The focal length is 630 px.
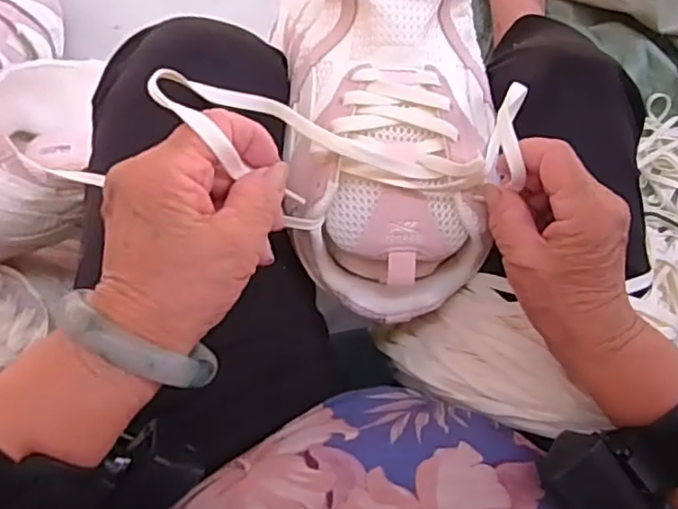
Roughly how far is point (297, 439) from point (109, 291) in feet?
0.43

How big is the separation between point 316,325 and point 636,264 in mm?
215

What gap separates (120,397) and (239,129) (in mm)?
123

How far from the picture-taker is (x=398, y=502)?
298mm

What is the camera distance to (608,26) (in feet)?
2.26

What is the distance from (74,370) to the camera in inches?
10.32

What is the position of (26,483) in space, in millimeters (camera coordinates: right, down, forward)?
(-109, 83, 259)

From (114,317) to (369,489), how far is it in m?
0.14

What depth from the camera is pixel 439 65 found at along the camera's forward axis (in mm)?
352

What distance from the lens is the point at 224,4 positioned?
2.561 feet

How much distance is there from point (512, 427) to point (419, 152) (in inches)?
6.78

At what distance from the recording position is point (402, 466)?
1.028ft

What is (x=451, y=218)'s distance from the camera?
1.140 ft

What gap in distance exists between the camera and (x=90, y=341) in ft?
0.86

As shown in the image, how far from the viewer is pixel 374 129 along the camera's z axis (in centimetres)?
34.3

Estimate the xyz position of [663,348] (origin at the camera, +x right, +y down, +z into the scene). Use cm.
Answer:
(16.0, 4.6, 28.3)

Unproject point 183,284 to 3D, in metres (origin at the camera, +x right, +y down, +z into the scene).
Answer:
(-0.058, 0.012, 0.266)
